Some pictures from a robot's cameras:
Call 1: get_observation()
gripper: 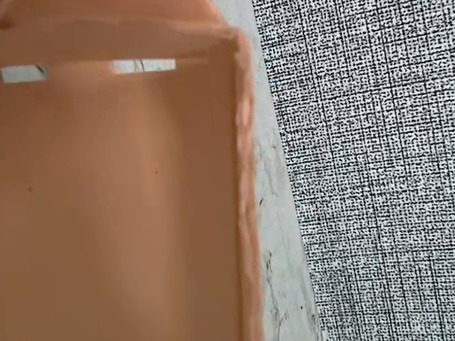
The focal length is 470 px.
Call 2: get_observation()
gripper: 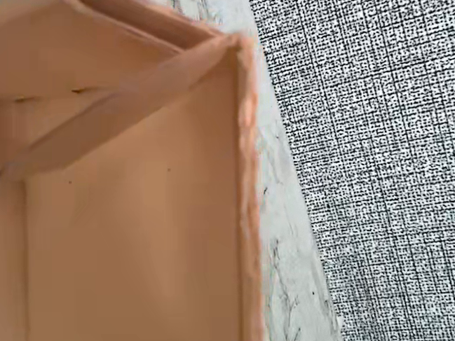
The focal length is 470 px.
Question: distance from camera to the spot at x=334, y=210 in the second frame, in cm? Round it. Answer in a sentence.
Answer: It's 49 cm away.

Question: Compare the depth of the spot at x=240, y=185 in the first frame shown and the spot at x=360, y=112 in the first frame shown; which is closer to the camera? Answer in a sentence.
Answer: The spot at x=240, y=185 in the first frame shown is in front.

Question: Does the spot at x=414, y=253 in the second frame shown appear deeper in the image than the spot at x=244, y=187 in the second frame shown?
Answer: Yes

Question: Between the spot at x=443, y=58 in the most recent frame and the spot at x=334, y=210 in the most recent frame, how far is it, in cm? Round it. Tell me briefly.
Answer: Just about 18 cm.

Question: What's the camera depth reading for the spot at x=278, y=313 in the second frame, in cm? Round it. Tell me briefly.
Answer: Somewhere near 39 cm.

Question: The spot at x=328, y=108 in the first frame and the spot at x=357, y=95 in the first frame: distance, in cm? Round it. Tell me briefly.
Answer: Estimated: 3 cm.

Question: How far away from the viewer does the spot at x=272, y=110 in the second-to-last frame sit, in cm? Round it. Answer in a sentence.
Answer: The spot at x=272, y=110 in the second-to-last frame sits about 43 cm away.

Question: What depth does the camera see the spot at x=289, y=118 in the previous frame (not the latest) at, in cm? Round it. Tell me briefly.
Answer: Around 47 cm.

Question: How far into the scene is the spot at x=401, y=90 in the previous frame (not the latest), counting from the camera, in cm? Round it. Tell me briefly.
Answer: About 42 cm from the camera.

